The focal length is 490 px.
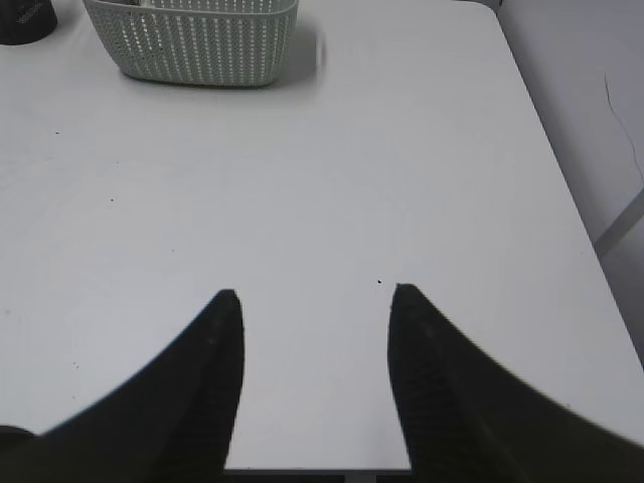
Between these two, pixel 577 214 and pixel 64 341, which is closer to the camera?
pixel 64 341

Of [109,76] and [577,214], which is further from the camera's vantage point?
[109,76]

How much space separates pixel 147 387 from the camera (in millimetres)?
76

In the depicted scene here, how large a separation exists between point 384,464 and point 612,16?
0.482 meters

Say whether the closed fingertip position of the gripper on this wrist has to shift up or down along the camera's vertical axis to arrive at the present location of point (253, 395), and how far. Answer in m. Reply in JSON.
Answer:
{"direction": "down", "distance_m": 0.088}

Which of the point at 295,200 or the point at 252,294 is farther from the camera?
the point at 295,200

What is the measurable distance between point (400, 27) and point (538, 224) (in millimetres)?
305

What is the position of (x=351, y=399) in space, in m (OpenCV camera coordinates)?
(0.018, 0.117, 0.327)

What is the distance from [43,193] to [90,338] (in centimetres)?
14.9

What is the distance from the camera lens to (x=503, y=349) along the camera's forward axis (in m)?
0.354

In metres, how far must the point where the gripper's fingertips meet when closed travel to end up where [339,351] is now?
0.234

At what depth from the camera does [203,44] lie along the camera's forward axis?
0.466m

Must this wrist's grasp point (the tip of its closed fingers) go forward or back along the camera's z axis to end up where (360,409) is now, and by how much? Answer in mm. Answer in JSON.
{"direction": "forward", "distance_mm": 202}

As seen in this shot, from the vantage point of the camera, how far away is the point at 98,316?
353 mm

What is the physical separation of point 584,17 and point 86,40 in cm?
54.3

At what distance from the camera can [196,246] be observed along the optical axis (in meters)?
0.392

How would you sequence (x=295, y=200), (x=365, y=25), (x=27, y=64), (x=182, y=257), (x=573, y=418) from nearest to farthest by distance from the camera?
(x=573, y=418), (x=182, y=257), (x=295, y=200), (x=27, y=64), (x=365, y=25)

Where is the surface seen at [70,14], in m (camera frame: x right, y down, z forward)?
(-0.295, -0.243, 0.580)

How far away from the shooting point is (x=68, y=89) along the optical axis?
1.649 ft

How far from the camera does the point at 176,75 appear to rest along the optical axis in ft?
1.645

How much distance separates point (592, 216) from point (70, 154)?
478 mm

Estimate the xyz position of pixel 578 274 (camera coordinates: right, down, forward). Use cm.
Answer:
(20.2, 4.1, 39.6)

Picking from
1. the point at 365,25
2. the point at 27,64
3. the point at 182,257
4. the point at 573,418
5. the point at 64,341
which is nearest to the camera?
the point at 573,418

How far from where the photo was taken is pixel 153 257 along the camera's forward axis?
1.261 ft

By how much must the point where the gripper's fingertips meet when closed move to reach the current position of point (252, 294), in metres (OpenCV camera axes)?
(-0.053, 0.028, 0.247)

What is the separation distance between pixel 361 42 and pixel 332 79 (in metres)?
0.078

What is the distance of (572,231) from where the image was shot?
16.62 inches
